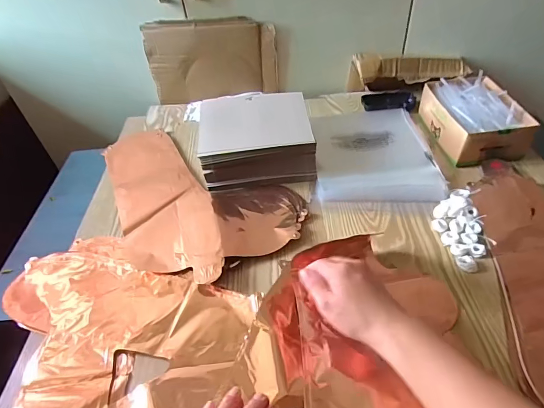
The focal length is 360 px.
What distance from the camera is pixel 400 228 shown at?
0.54m

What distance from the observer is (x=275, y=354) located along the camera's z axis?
0.42m

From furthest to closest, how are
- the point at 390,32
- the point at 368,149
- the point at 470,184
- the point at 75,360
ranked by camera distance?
the point at 390,32, the point at 368,149, the point at 470,184, the point at 75,360

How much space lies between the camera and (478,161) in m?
0.62

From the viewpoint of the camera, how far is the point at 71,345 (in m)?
0.44

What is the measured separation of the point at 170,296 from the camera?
1.569 feet

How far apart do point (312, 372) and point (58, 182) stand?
0.62 metres

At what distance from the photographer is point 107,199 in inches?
25.00

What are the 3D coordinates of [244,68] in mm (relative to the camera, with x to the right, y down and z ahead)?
(-64, -316, 830)

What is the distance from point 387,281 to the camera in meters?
0.47

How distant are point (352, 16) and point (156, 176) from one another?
1.725ft

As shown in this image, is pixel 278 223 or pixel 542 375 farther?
pixel 278 223

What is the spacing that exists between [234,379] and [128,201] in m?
0.35

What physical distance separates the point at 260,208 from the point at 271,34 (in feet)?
1.36

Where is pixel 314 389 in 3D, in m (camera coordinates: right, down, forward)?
(0.045, 0.196, 0.376)

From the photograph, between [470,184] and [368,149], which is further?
[368,149]

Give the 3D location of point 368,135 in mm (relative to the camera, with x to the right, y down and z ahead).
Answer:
(190, -136, 703)

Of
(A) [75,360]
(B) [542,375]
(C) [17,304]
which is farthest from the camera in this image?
(C) [17,304]

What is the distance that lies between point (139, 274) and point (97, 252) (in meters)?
0.09

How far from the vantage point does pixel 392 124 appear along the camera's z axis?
0.73 meters

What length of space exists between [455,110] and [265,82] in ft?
1.36

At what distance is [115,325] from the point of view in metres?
0.46

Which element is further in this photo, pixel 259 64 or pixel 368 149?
pixel 259 64
